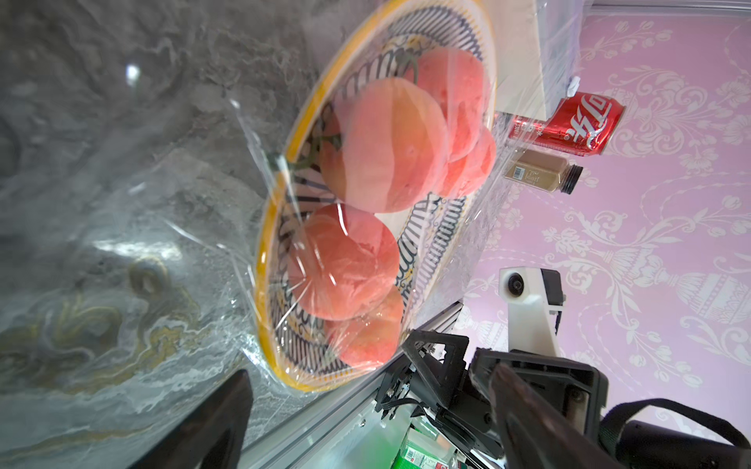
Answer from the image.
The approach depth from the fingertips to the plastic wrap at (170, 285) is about 1.5 cm.
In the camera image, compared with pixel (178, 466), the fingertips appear higher.
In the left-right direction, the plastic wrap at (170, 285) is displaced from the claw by 7.4 cm to the left.
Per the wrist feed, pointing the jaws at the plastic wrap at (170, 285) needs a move up.
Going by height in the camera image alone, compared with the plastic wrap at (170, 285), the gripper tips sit lower.
